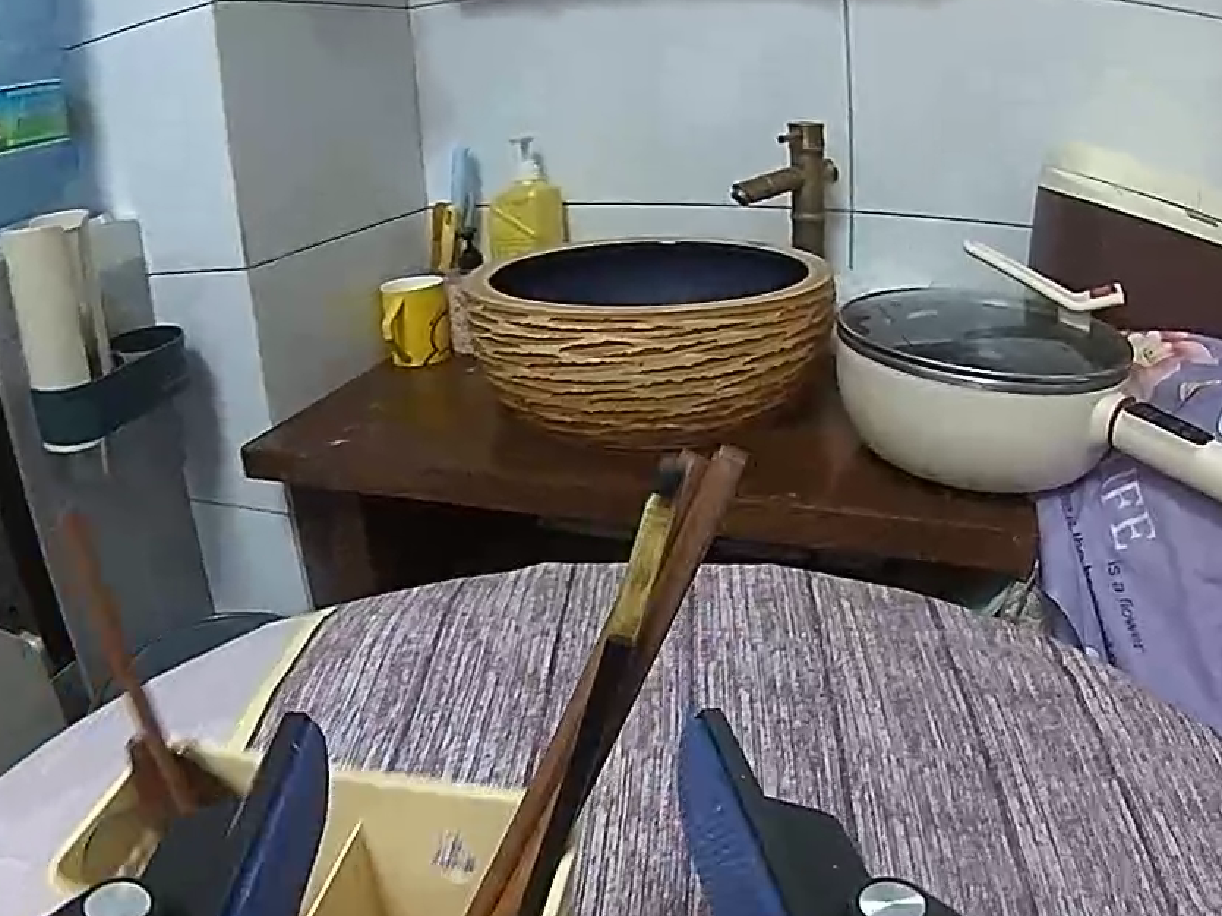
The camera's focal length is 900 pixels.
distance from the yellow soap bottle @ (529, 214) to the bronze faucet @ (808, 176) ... 14.4 in
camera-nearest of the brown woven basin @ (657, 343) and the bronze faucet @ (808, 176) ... the brown woven basin
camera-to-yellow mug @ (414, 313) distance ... 44.7 in
